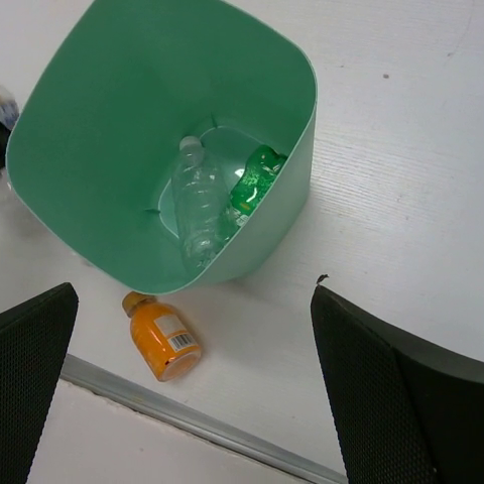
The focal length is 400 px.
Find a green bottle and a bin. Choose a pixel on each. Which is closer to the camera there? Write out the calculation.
Green bottle: pixel (263, 166), depth ≈ 44.4 cm
Bin: pixel (146, 75), depth ≈ 38.5 cm
Depths: 38.5 < 44.4
Closer: bin
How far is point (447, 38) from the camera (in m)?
0.466
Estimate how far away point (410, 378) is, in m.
0.075
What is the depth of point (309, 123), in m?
0.251
